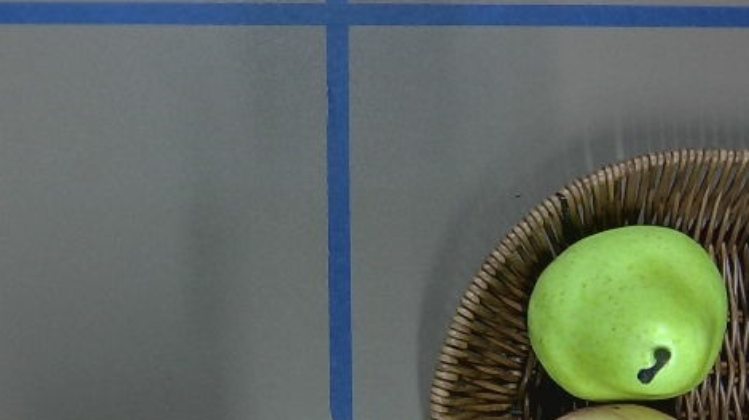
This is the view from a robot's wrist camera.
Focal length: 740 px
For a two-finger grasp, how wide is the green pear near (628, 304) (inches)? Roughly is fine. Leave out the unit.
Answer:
3
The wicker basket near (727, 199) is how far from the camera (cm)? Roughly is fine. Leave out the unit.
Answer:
32
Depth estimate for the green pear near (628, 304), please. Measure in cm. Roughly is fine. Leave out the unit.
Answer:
26
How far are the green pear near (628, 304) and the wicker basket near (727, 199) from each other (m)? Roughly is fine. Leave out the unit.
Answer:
0.09
